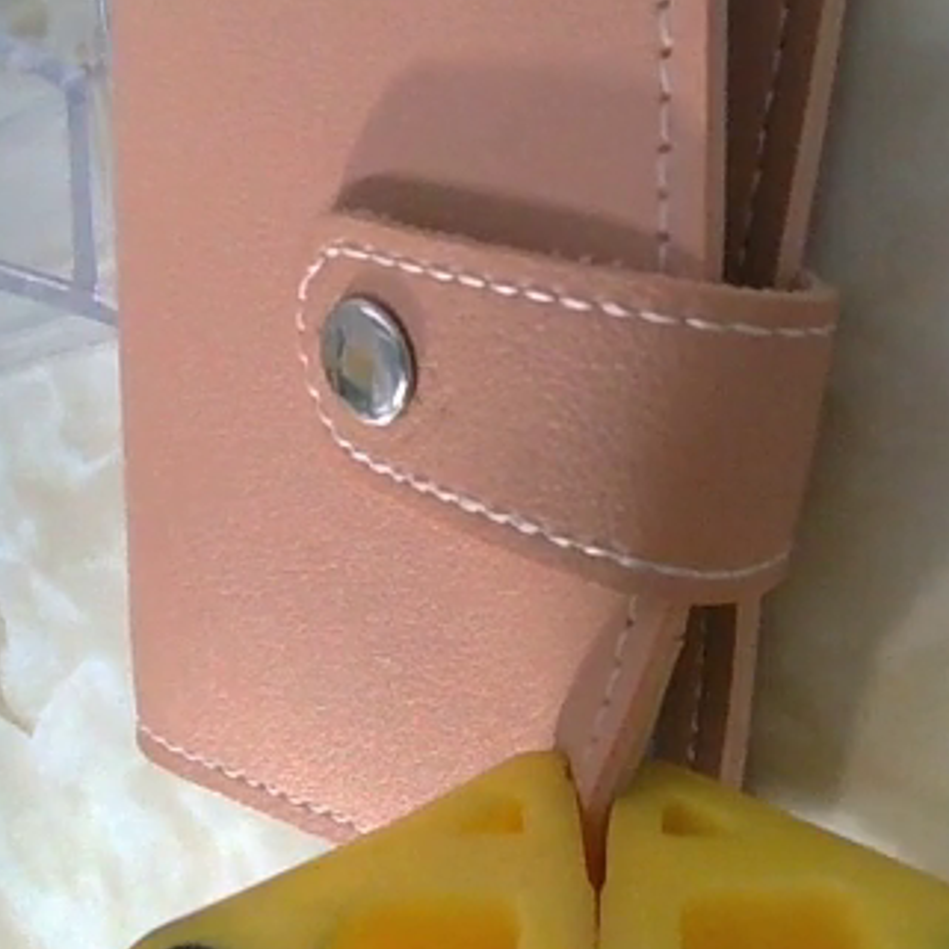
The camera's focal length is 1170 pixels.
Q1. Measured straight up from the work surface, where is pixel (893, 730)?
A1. Its height is 0 mm.

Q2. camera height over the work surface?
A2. It's 85 mm up.

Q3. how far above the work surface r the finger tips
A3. The drop is 16 mm.

